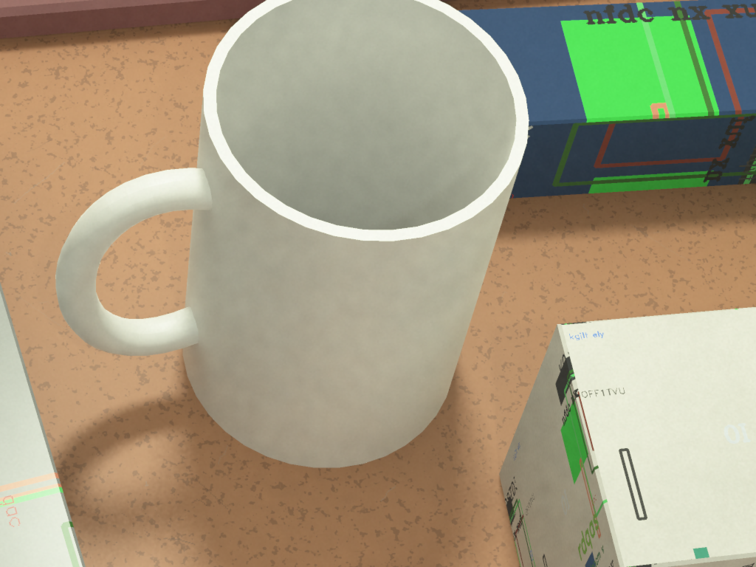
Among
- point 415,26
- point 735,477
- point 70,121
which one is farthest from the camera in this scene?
point 70,121

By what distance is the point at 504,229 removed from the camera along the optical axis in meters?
0.593

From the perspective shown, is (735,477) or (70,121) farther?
(70,121)

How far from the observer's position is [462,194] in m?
0.527

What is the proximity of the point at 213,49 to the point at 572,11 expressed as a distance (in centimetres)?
11.2

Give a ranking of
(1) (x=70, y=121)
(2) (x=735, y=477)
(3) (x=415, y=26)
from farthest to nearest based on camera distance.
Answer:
1. (1) (x=70, y=121)
2. (3) (x=415, y=26)
3. (2) (x=735, y=477)

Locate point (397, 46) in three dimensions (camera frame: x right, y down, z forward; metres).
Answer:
(0.005, -0.060, 0.505)

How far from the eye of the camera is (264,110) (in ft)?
1.698

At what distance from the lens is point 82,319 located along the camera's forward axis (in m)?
0.499

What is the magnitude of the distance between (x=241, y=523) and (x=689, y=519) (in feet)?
0.432

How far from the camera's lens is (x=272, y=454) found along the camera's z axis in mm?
540

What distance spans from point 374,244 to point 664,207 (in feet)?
0.587

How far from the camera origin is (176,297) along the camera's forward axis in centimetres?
56.6

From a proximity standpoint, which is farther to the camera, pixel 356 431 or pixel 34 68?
pixel 34 68

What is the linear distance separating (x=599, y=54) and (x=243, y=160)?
0.396ft

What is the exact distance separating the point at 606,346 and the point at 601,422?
21mm

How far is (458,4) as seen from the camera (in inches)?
25.16

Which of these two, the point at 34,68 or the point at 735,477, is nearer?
the point at 735,477

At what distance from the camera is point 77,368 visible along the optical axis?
549mm

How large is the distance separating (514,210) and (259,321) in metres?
0.133

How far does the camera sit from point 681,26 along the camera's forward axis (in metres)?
0.595

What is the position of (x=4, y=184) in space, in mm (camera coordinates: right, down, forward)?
(-109, -29, 579)

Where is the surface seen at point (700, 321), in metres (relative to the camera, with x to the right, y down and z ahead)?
(0.079, 0.009, 0.486)
